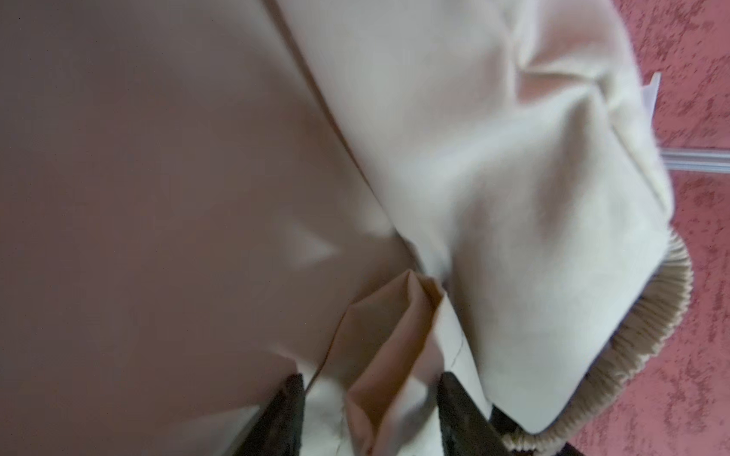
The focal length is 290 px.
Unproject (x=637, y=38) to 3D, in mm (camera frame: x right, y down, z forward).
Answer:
(417, -271, 427)

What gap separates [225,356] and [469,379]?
85mm

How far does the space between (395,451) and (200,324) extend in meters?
0.059

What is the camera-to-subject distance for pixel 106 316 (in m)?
0.056

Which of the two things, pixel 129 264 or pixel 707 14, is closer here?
pixel 129 264

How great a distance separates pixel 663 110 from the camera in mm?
532

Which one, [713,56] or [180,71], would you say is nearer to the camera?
[180,71]

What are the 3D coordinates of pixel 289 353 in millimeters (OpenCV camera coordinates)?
(-24, 38, 94)

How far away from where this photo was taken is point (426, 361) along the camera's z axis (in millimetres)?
83

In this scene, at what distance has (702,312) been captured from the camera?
551mm

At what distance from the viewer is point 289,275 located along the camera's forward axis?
0.088 meters

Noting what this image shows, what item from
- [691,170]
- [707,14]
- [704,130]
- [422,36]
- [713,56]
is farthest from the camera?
[691,170]

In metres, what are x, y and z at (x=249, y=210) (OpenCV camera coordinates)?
(-0.029, -0.004, 0.074)

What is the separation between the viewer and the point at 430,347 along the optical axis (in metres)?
0.085

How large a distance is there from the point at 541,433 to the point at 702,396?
0.699 m

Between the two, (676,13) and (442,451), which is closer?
(442,451)

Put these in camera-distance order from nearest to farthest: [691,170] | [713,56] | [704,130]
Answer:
[713,56] < [704,130] < [691,170]

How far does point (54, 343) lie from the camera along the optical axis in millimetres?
51

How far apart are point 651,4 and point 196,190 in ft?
1.974

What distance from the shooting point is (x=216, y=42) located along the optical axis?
0.200ft

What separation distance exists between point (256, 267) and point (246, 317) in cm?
1.3

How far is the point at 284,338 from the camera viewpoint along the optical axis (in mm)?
92

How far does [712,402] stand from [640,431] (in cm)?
12.8
